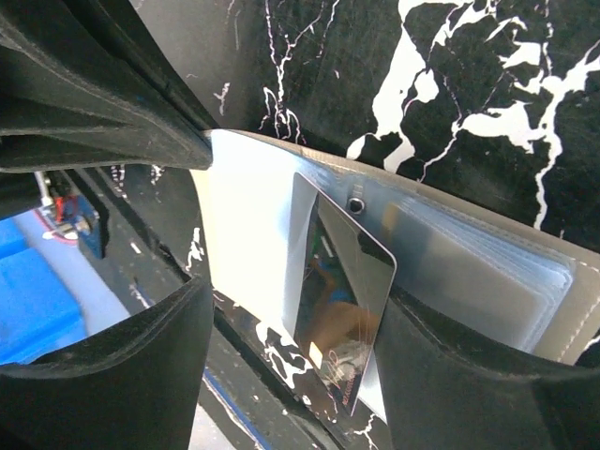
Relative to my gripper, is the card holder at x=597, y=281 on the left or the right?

right

